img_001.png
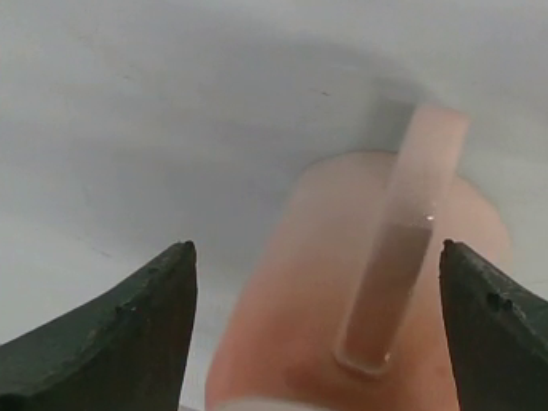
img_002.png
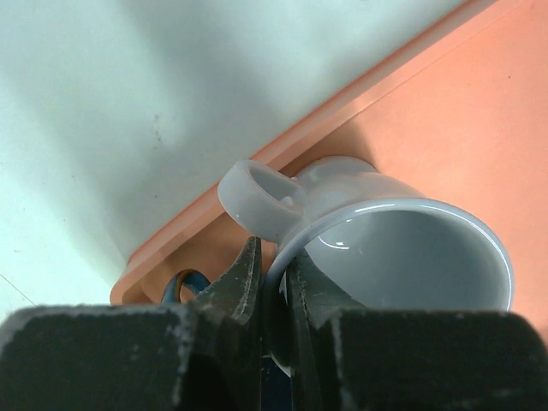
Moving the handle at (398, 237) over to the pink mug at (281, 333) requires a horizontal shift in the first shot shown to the left.
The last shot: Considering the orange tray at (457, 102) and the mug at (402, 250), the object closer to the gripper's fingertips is the mug.
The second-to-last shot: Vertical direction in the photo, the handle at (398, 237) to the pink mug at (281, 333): down.
